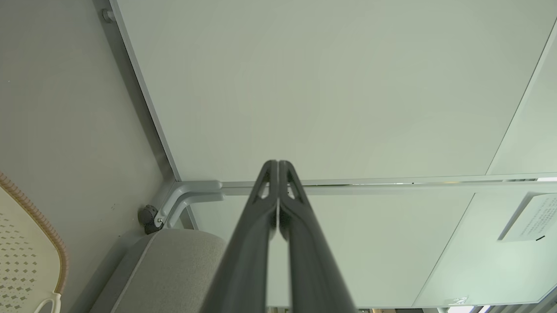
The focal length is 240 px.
Of the pair the wall panels at (349, 83) and point (344, 253), the one farther out is point (344, 253).
The range from the camera to point (357, 272) is 51.9 inches.
Seen from the camera, point (21, 71) lies at a depth of 17.2 inches.
